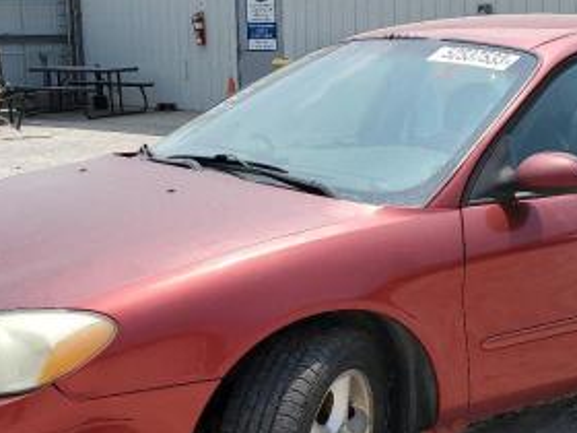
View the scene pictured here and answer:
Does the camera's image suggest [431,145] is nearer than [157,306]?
No

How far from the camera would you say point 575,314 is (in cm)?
313

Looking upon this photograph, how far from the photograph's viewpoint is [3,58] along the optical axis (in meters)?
18.5

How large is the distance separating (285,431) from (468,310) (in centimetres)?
69

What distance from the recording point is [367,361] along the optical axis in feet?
8.97

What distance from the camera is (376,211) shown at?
112 inches

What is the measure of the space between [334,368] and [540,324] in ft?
2.55

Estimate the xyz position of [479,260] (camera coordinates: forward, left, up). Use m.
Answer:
(2.88, -0.53, -0.12)

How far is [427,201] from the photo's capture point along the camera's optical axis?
2.90m

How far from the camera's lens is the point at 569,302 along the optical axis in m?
3.11

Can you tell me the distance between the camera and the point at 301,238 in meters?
2.65

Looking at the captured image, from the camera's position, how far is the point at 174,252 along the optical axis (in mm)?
2564

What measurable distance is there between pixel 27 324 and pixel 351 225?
34.2 inches

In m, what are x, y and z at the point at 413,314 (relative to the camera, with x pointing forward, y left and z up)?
(2.76, -0.33, -0.26)

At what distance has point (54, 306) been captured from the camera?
239 centimetres

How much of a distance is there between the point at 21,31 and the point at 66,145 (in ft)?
21.6

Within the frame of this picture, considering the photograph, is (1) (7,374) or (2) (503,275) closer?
(1) (7,374)

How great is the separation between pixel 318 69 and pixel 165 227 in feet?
4.23

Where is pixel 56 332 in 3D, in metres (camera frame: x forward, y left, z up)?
(2.32, 0.51, -0.26)

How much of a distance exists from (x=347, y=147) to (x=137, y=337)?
3.81 ft

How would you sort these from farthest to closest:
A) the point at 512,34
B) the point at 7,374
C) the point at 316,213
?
the point at 512,34, the point at 316,213, the point at 7,374

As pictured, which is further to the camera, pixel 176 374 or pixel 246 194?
pixel 246 194

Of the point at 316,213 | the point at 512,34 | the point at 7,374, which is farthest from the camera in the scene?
the point at 512,34
